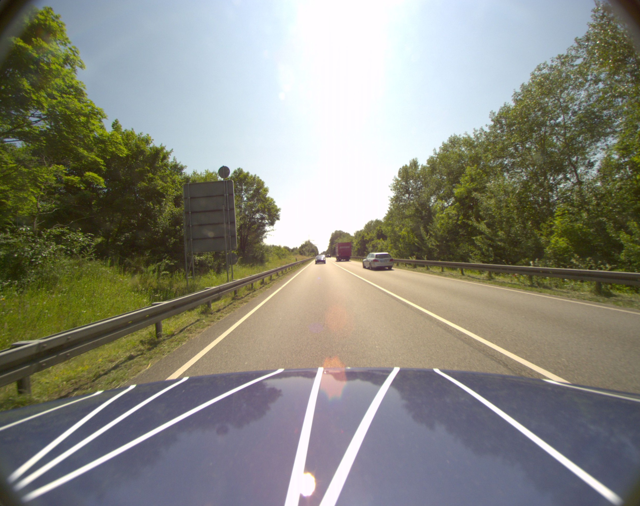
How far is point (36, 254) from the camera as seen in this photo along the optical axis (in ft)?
22.8

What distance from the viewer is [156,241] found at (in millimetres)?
11667

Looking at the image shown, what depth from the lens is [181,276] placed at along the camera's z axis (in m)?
11.6

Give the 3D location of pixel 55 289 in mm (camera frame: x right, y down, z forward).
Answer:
(-7781, 1008, 6581)

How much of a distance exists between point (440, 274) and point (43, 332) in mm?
16030

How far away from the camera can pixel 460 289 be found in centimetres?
946

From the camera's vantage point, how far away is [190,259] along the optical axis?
1219cm

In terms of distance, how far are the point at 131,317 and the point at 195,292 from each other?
3.70 meters

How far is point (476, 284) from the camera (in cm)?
1017

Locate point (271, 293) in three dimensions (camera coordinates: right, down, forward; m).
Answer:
(-2.21, 1.68, 9.92)

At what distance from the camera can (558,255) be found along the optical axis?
10331mm

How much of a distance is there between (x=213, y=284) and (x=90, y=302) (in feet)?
16.6

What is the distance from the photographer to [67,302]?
606cm

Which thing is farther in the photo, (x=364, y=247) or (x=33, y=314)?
(x=364, y=247)

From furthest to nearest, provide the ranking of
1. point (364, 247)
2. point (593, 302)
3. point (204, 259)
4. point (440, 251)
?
point (364, 247), point (440, 251), point (204, 259), point (593, 302)

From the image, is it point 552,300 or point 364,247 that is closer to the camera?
point 552,300

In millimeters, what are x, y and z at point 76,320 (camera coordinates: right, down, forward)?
(-5804, 1538, 5322)

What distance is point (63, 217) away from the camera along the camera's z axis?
10065 mm

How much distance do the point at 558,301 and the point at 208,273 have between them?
52.7 feet

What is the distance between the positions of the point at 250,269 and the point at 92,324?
15.0m

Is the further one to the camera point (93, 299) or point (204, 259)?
point (204, 259)

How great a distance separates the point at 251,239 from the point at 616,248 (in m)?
28.7

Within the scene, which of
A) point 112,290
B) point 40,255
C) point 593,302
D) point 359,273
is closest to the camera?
point 593,302
